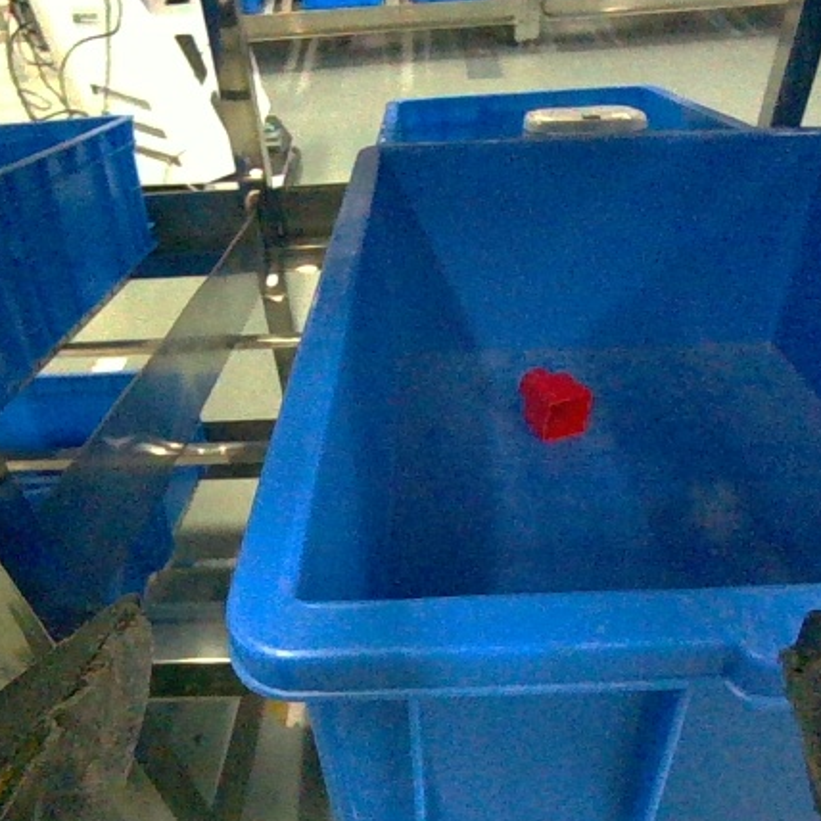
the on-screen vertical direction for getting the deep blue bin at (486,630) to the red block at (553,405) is up
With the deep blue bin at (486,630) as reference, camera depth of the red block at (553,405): farther.
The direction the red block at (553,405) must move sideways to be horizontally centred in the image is left.
